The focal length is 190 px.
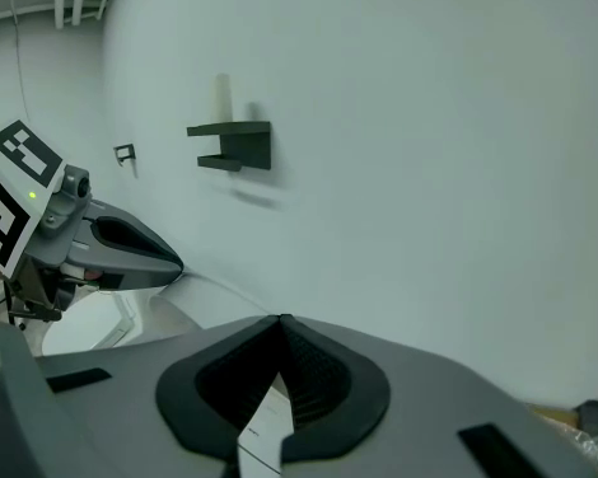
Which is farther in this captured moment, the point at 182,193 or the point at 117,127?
the point at 117,127

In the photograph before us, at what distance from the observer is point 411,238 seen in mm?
285

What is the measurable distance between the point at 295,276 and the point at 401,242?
0.260m

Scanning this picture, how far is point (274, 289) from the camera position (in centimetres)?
54.9

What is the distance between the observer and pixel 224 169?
13.22 inches

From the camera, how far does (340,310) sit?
1.432 ft

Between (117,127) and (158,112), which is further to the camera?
(117,127)

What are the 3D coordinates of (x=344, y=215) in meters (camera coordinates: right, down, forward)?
(0.080, -0.041, 0.334)

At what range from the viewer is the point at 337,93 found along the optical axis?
246mm

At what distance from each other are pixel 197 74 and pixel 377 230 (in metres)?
0.573

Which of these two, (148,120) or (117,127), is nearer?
(148,120)

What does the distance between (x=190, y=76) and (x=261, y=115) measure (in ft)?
1.004

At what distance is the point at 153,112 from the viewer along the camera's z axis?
1.851ft

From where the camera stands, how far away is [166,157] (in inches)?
24.64

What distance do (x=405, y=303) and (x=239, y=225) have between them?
0.435m

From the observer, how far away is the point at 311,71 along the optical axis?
24.7 cm

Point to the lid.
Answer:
[262, 427]

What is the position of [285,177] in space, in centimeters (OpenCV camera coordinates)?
(-2.5, -12.1, 36.6)
